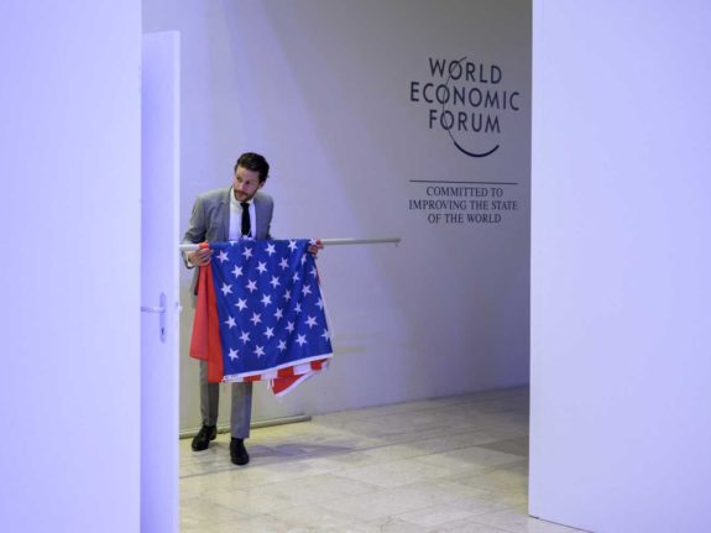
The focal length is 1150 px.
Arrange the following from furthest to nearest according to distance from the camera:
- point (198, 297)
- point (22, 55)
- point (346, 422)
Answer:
point (346, 422), point (198, 297), point (22, 55)

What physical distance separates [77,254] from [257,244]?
323 cm

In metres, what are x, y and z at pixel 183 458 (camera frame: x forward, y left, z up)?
(6.88, 1.03, -1.14)

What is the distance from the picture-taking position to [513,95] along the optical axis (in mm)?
9694

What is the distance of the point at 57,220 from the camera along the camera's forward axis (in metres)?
3.57

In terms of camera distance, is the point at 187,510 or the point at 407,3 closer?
the point at 187,510

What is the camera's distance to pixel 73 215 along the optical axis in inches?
142

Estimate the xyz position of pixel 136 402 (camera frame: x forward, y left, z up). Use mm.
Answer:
(3801, 721, -448)

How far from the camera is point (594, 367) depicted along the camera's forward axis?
5.31m

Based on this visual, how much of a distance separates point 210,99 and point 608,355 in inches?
138

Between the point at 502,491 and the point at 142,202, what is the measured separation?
292 centimetres

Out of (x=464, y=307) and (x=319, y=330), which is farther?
(x=464, y=307)

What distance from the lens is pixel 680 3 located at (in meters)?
4.91

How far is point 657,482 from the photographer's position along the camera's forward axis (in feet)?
16.5

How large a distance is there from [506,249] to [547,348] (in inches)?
168

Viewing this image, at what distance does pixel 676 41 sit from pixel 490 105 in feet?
15.1

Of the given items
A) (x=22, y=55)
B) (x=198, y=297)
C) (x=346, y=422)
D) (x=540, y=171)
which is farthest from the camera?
(x=346, y=422)

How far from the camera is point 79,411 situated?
366cm

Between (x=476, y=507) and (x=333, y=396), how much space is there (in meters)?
2.81

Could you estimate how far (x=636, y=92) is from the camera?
16.7 ft

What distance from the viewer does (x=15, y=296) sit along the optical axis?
3.47 m

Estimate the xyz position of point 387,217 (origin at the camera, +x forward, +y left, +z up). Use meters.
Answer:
(8.74, -0.24, 0.37)

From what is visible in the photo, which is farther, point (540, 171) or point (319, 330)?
point (319, 330)
